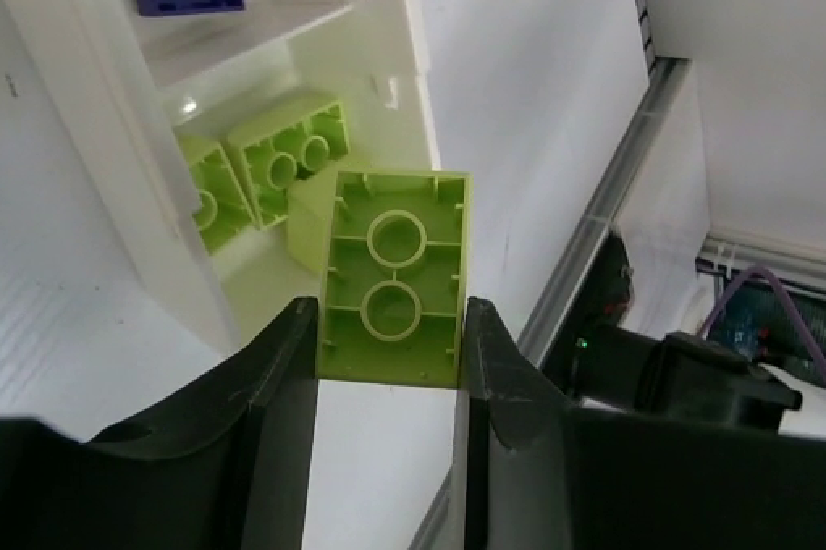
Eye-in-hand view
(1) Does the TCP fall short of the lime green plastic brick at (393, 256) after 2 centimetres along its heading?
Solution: no
